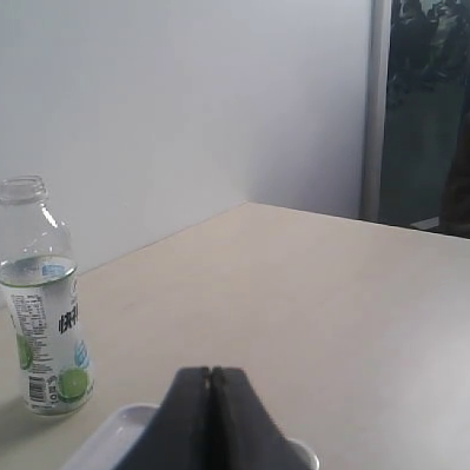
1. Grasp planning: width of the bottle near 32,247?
Just about 2.4 in.
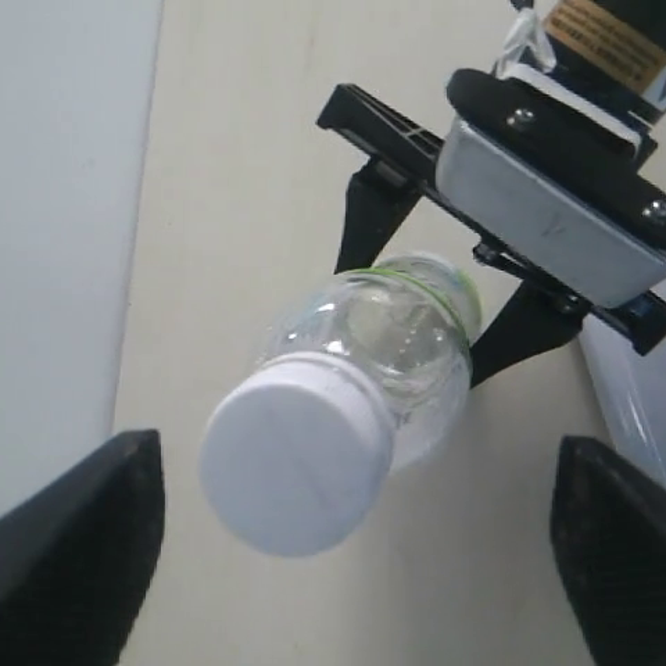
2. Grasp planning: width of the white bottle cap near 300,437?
Just about 1.6 in.
